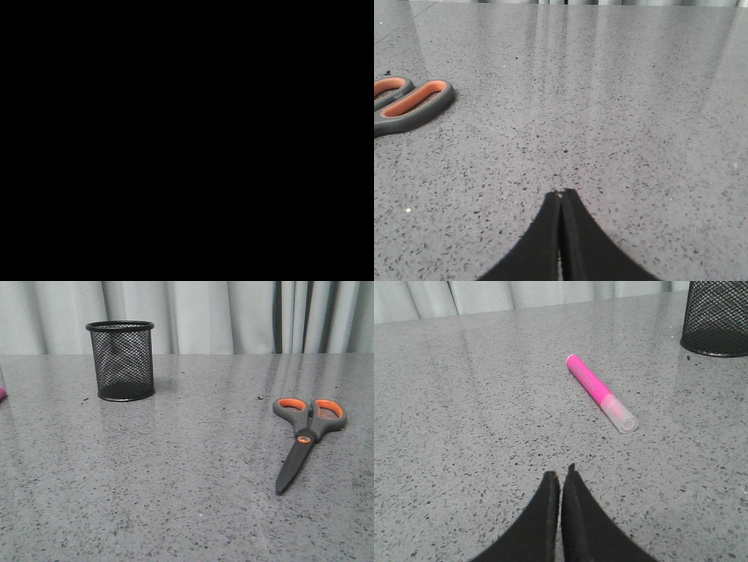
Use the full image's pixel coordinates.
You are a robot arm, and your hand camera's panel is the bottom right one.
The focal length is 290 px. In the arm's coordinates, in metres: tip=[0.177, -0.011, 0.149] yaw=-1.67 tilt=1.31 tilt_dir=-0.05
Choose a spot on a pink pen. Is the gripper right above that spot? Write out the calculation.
Pink pen: at (599, 392)
Going straight down, the gripper lands at: (573, 554)
Gap right in the picture ≈ 0.028 m
Gap up in the picture ≈ 0.134 m
Picture right, in the arm's axes = (cos(yaw), sin(yaw)) = (cos(-1.67), sin(-1.67)) = (-0.099, -0.995)
Picture up, in the arm's axes = (-sin(yaw), cos(yaw)) = (0.995, -0.099)
Move = gap right × picture right + gap up × picture up = 0.028 × (-0.099, -0.995) + 0.134 × (0.995, -0.099) = (0.131, -0.041) m
Target = tip + move = (0.177, -0.011) + (0.131, -0.041) = (0.308, -0.052) m
Distance to move = √(0.131² + (-0.041)²) = 0.137 m
Lined up (within 0.02 m)? 0.137 ≥ 0.02, so no
